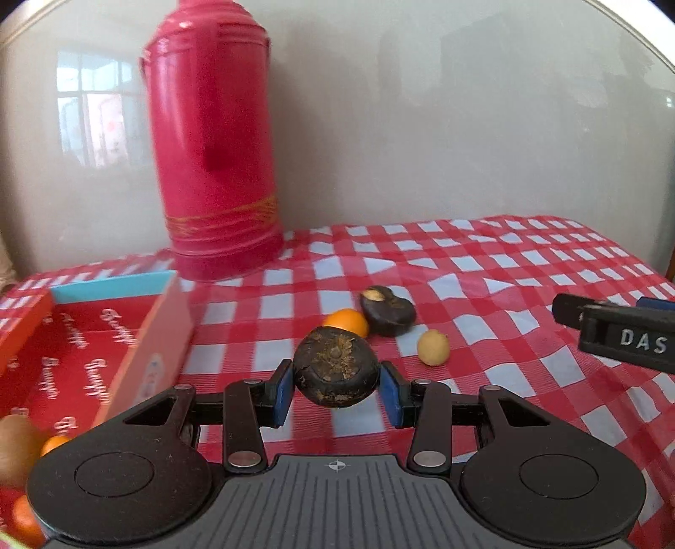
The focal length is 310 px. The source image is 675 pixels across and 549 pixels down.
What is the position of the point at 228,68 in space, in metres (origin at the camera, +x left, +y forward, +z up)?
(0.102, 0.227, 0.208)

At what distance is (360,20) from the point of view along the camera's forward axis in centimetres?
32.4

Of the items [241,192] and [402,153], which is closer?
[241,192]

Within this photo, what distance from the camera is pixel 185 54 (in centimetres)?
20.6

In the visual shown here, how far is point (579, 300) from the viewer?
0.425ft

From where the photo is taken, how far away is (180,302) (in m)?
0.231

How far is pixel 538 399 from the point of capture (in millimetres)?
173

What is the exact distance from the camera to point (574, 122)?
41.5 centimetres

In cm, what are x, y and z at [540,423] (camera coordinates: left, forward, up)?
(-5.7, 7.0, -3.7)

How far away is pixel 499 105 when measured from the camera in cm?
40.2

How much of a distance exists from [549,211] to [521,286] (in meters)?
0.359

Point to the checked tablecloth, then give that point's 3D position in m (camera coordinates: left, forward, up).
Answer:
(485, 296), at (-0.141, 0.278, -0.004)

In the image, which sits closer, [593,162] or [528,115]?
[528,115]

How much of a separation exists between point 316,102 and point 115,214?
14.31 inches

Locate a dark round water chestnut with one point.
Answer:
(336,368)

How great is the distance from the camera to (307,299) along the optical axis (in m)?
0.291

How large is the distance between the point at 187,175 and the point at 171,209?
50mm

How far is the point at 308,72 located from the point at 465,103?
9.60 inches

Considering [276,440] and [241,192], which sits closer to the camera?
[276,440]
